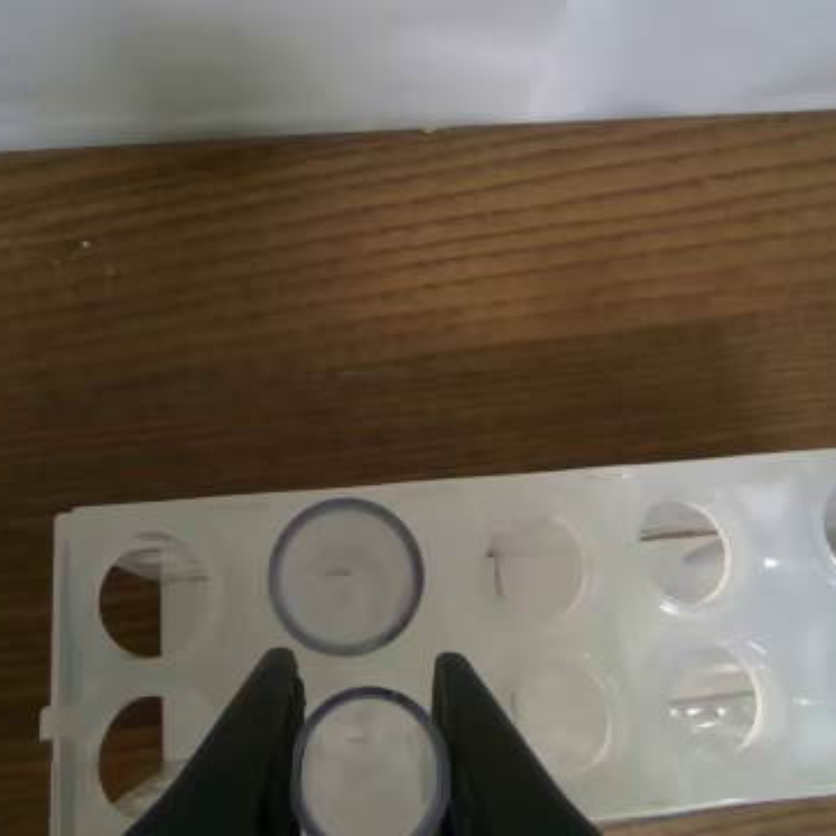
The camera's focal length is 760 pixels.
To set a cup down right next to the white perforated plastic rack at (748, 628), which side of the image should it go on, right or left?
right
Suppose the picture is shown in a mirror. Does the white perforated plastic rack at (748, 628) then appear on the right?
no
